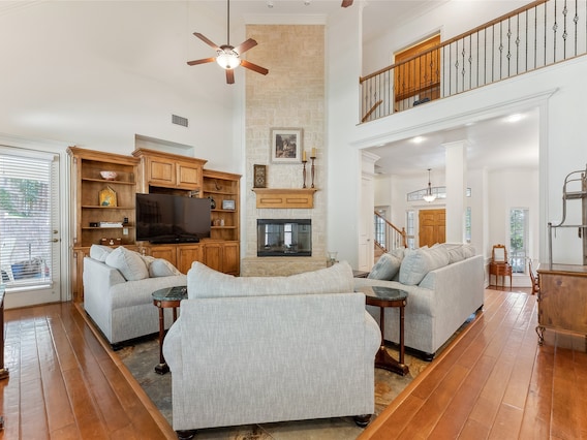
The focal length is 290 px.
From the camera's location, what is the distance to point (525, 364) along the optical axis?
248 centimetres

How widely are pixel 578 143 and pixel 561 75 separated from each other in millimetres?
882

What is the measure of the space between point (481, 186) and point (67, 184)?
369 inches

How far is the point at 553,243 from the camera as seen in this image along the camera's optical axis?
11.9 ft

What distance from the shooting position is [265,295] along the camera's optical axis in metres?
1.57

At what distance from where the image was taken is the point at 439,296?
2.60 metres

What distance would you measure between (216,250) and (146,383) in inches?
162

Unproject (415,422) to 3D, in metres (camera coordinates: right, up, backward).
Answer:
(0.72, -1.20, -1.71)

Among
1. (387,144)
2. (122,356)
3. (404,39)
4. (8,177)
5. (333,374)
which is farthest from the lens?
(404,39)

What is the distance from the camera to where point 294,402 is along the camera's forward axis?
158 centimetres

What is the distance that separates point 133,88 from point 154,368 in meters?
5.03

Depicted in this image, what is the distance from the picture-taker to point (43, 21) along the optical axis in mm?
4252

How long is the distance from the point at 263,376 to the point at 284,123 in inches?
237

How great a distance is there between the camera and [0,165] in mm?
3912

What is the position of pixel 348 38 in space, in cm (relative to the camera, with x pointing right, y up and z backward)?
(121, 399, -634)

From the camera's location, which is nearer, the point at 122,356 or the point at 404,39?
the point at 122,356

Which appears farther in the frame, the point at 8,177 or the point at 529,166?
the point at 529,166

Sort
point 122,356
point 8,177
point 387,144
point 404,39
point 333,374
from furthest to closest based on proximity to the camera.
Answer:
point 404,39 → point 387,144 → point 8,177 → point 122,356 → point 333,374

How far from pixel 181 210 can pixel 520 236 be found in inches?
353

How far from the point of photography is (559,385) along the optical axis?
7.01 ft

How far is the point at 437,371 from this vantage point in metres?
2.33

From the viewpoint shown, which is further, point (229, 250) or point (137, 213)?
point (229, 250)

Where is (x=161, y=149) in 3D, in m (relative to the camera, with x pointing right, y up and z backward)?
(-2.73, 1.46, -5.90)
